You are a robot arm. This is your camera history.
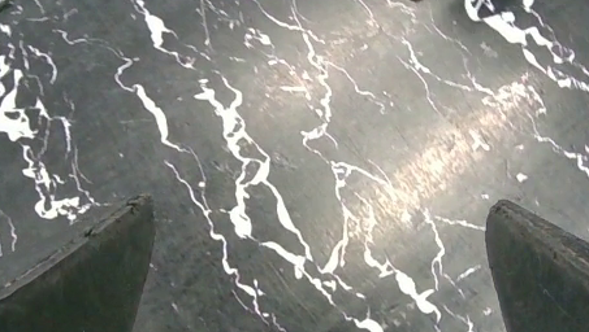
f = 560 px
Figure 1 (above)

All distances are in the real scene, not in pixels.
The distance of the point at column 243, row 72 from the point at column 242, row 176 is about 0.076 meters.
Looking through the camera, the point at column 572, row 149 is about 0.340 meters away.
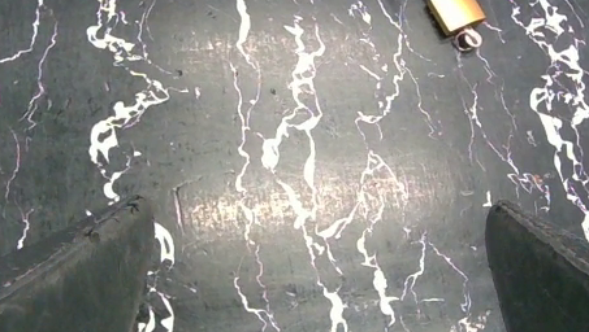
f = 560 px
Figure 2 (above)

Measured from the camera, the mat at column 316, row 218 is 0.372 meters away.
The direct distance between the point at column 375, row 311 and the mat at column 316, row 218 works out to 0.071 meters.
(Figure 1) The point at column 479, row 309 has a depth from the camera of 0.326 meters.
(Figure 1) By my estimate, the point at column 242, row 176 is 0.375 meters from the camera.
